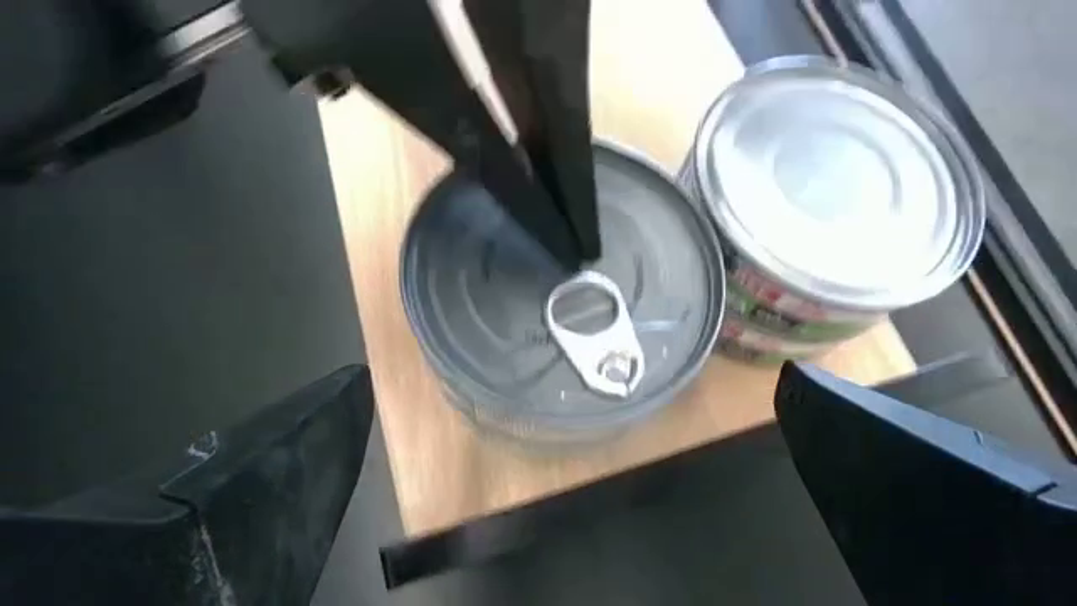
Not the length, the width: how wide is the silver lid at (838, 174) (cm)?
about 8.5 centimeters
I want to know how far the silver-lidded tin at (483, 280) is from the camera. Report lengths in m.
about 0.146 meters
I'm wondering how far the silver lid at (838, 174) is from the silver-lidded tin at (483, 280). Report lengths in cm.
about 11.2 centimeters
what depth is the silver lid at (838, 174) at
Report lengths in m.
about 0.164 meters
